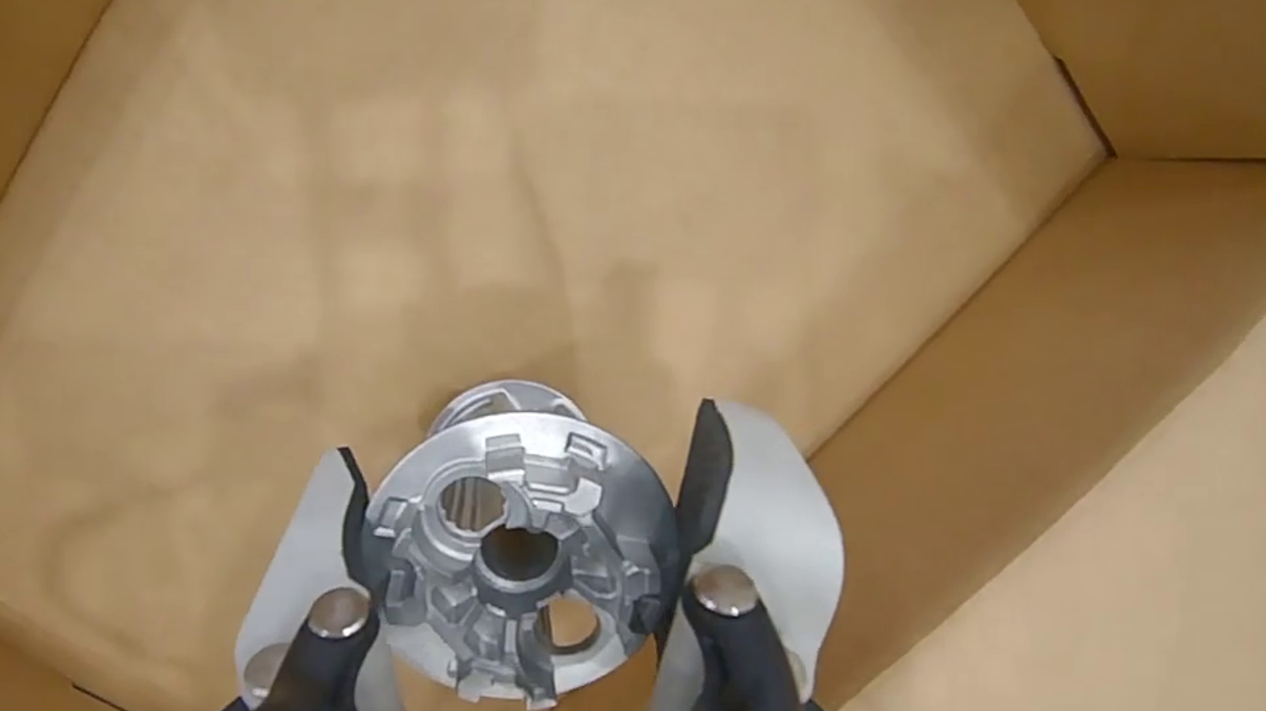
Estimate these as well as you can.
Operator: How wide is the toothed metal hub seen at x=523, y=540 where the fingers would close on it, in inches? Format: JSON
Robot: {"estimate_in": 2.1}
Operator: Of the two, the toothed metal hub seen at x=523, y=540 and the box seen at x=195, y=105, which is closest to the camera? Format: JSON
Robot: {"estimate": "toothed metal hub"}
